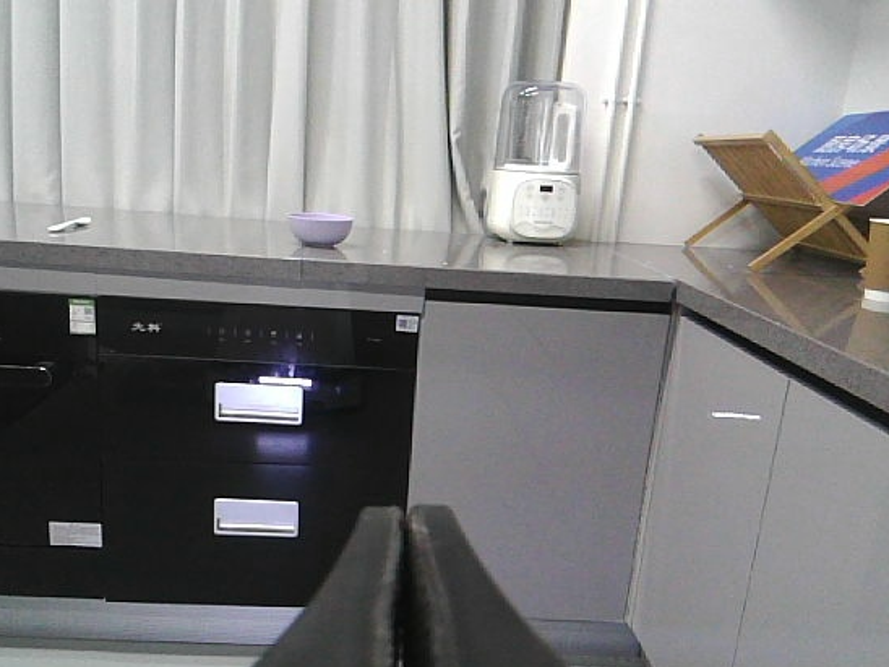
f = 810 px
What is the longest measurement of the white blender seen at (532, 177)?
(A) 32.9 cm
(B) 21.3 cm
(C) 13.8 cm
(A)
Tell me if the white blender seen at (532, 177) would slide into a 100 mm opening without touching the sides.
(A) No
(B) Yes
(A)
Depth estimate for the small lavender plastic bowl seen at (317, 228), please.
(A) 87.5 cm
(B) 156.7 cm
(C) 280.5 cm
(B)
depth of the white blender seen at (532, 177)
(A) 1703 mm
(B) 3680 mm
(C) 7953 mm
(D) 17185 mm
(A)
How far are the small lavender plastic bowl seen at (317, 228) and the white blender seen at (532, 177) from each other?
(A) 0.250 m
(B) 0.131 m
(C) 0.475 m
(C)
